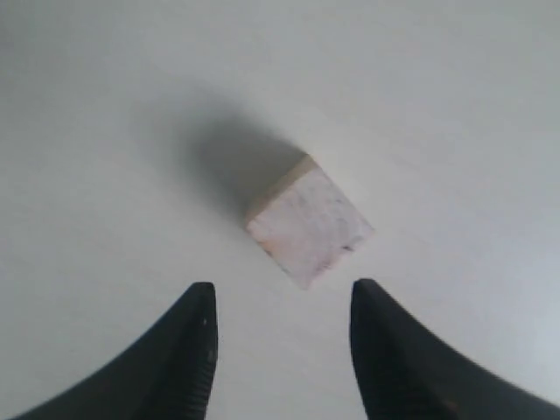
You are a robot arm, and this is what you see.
<question>How far is point <249, 128> from the pale table at <456, 106>? In cm, please.</question>
<answer>9.7 cm</answer>
<question>Now find how far point <378, 377> is from point <109, 35>. In cm, please.</question>
<answer>17.7 cm</answer>
<question>How far is point <495, 406> from me, looking through this camera? In cm, please.</question>
<answer>6.2 cm</answer>
